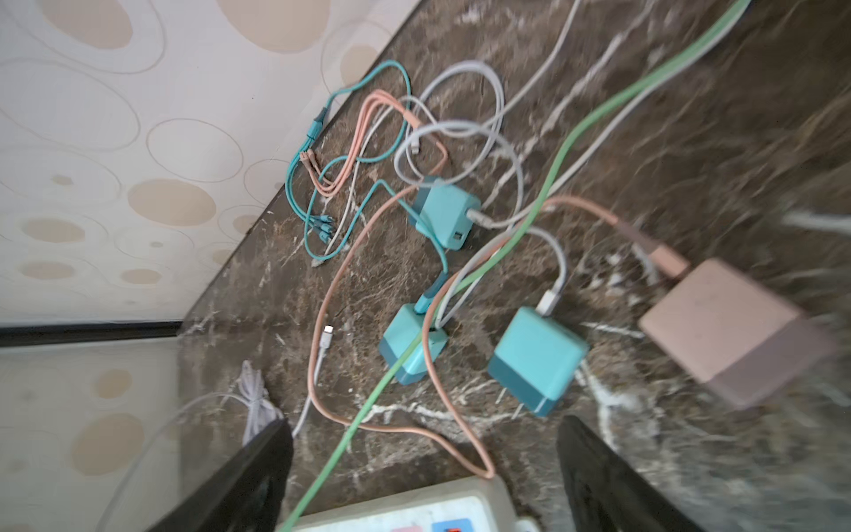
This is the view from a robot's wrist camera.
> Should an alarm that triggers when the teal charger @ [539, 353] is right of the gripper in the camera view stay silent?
no
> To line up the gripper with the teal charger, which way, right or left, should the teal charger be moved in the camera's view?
left
